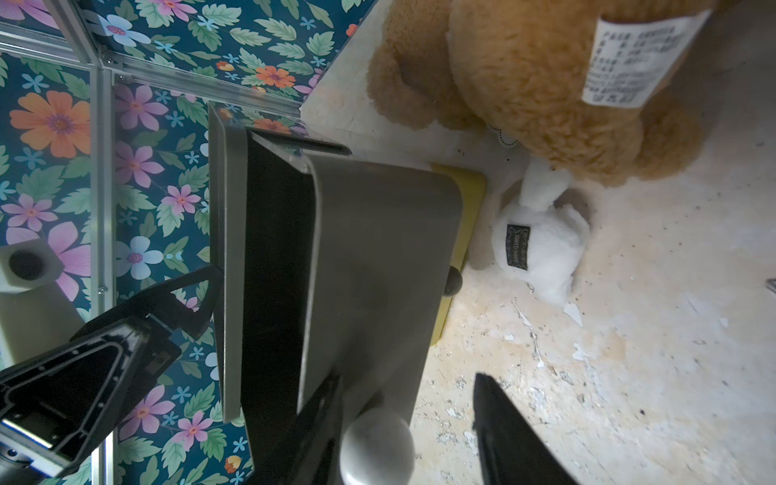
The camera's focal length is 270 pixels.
Operator: What is the forward (approach-axis) distance from the jaw tips to the plush bear near (524, 104)?
Robot: Estimated 6.2 centimetres.
Operator: gripper has to go right for the plush bear near (524, 104)? (yes/no)
Robot: yes
Operator: In the wrist image, what vertical offset does the plush bear near (524, 104) have from the end effector's pointing axis?
Robot: 8.3 centimetres up.
